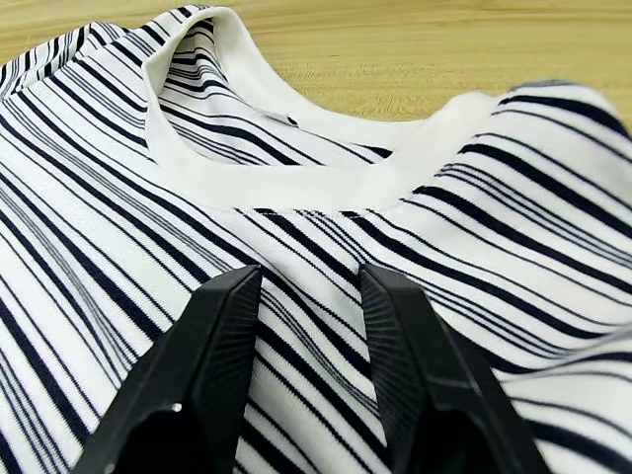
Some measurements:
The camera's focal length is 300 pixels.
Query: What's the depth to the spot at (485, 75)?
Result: 14.3 cm
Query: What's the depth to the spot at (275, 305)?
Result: 9.9 cm
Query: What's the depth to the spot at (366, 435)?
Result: 7.9 cm
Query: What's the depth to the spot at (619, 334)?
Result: 7.9 cm
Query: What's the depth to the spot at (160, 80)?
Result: 15.4 cm
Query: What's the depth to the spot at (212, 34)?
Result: 16.3 cm
